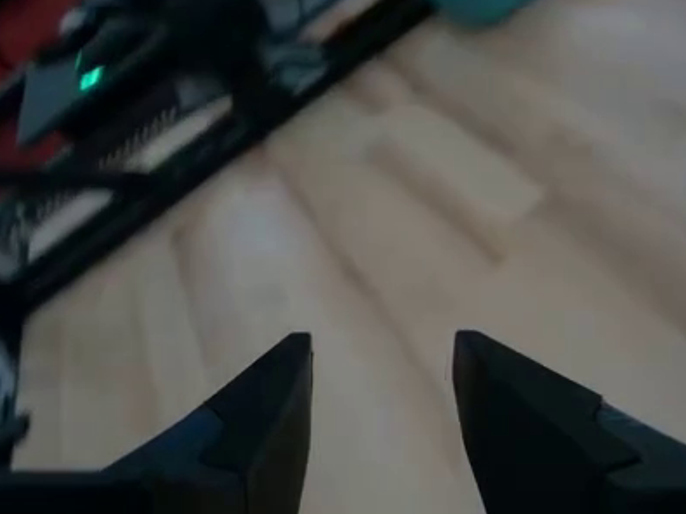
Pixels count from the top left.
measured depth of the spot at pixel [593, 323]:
30.7 centimetres
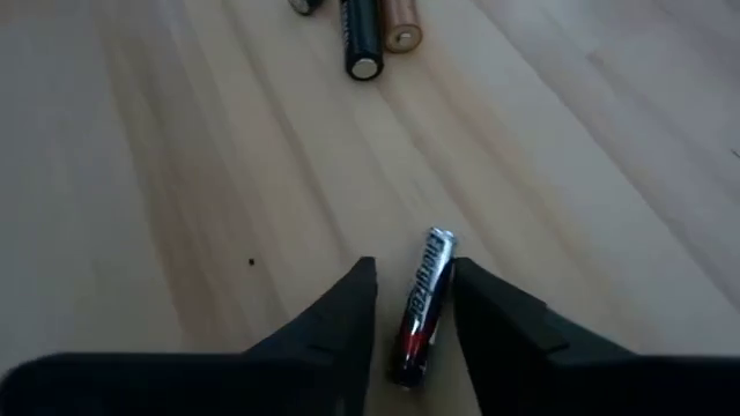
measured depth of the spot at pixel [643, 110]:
12.0 centimetres
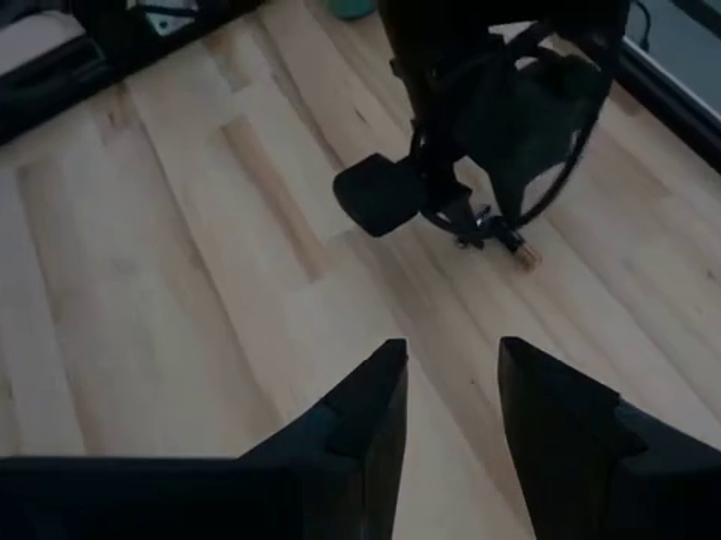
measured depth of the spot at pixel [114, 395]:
39.5 centimetres
